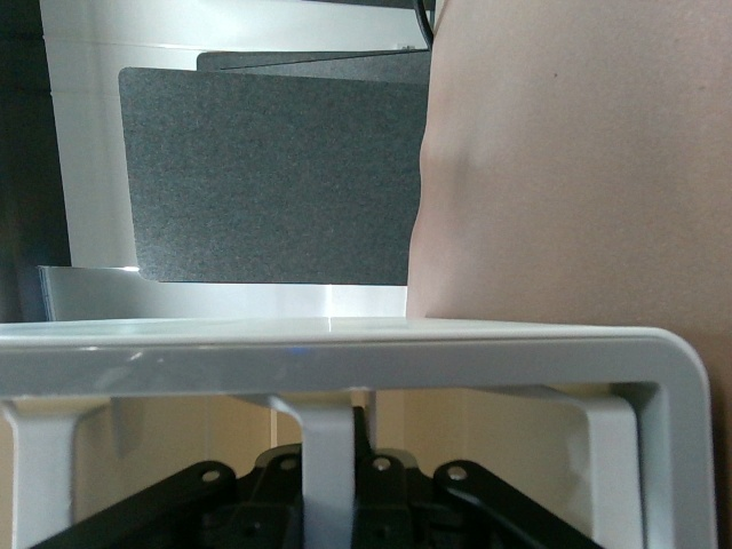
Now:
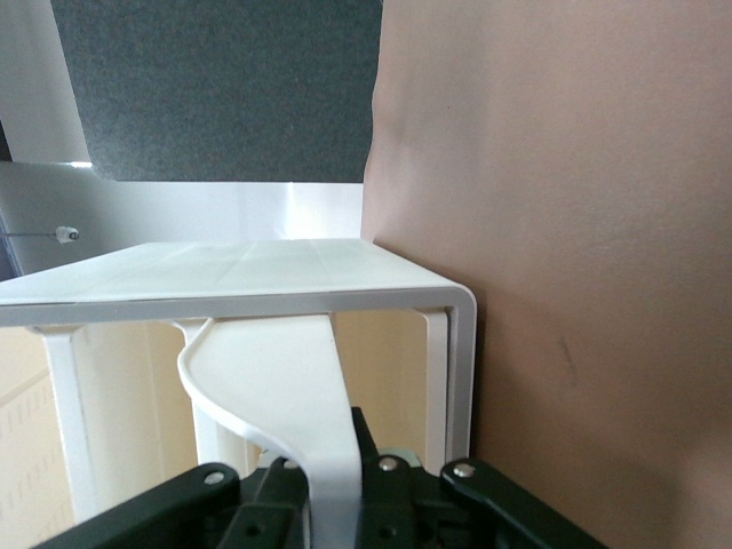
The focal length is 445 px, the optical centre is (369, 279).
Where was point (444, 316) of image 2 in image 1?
[626, 407]
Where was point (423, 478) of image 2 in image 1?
on the gripper
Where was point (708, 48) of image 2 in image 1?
out of view
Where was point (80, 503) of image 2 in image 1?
out of view
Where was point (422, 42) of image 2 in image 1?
[497, 29]
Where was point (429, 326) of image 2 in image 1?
[590, 430]
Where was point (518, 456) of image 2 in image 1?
out of view
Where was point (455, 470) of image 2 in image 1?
on the gripper
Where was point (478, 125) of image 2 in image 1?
[643, 44]
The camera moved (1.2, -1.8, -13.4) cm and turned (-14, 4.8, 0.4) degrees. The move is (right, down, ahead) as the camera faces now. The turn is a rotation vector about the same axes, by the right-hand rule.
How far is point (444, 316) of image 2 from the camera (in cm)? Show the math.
Same point in image 1: (626, 407)
Lens distortion: small
Corrected for the turn = (626, 407) rotated by (14, -4.8, -0.4) degrees = (571, 290)
Disparity in x = 571 − 444 = 127 px
Pixels from centre = 571 − 369 = 202 px
Depth = (focal length × move right − pixels from centre × move ahead) ÷ disparity = (445 × 1.2 − 202 × (-13.4)) ÷ 127 = (534 − (-2706.8)) ÷ 127 = 3240.8 ÷ 127 = 25.5 cm
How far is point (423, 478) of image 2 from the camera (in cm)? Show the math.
Same point in image 1: it moves with the camera, so can't triangulate
Estimated depth ≈ 11.9 cm
